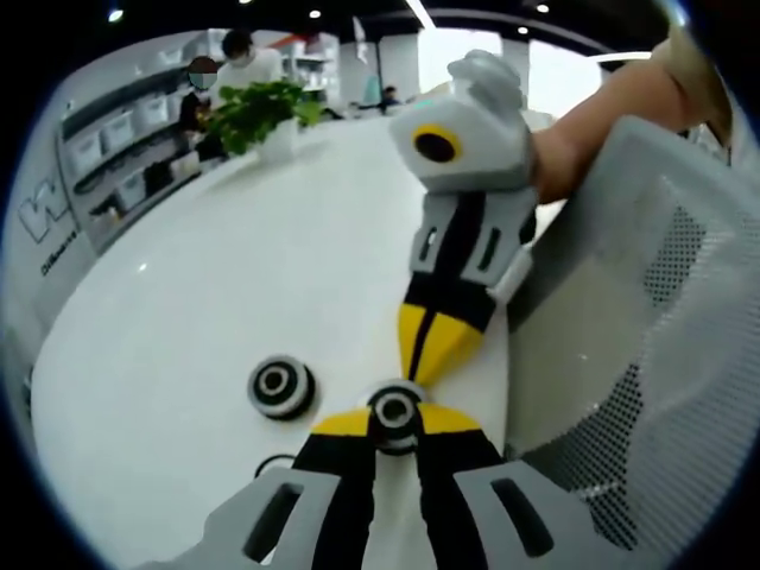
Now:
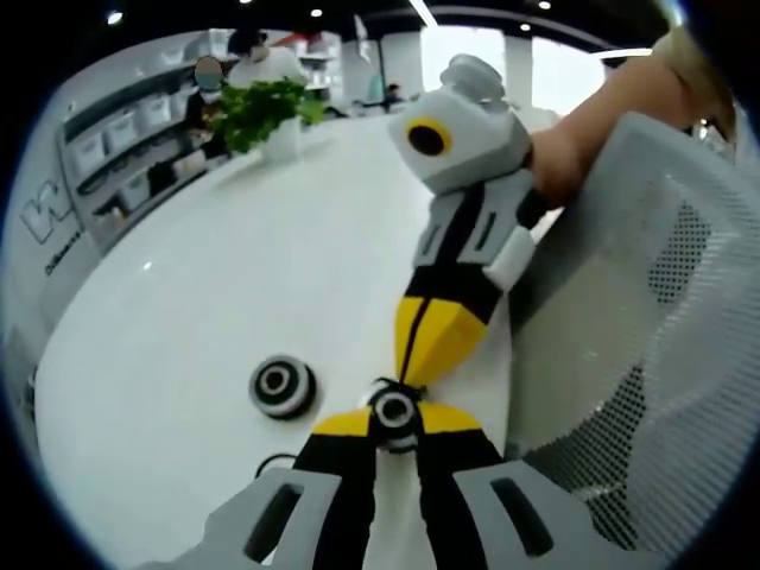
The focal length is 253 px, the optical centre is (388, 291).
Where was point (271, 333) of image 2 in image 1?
[269, 333]
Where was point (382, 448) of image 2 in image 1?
[382, 448]
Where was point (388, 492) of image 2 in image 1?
[387, 492]
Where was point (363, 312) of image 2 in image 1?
[361, 313]
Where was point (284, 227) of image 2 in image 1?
[281, 228]
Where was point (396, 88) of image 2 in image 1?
[392, 90]
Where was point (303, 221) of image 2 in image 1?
[300, 222]
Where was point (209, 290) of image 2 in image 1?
[206, 290]
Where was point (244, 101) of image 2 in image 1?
[241, 102]
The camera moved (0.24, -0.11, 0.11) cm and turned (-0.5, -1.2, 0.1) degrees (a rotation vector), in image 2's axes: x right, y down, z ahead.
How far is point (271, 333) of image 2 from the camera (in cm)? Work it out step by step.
In image 1: (269, 333)
Lens distortion: too large to triangulate
Estimated depth ~ 19.2 cm
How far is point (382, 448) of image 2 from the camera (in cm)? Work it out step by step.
In image 1: (382, 448)
Lens distortion: too large to triangulate
Estimated depth ~ 11.2 cm
